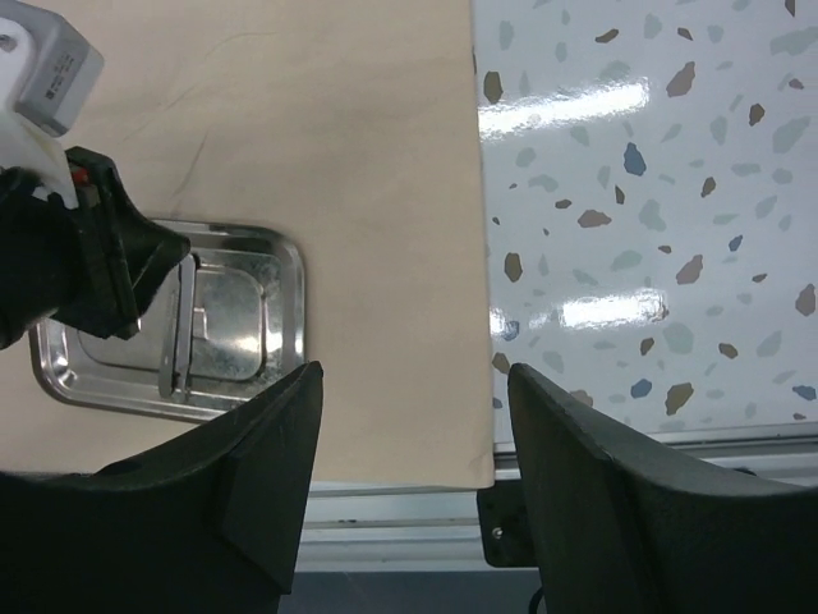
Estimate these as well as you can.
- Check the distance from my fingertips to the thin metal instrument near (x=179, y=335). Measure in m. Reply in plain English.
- Distance from the fingertips to the thin metal instrument near (x=179, y=335): 0.321m.
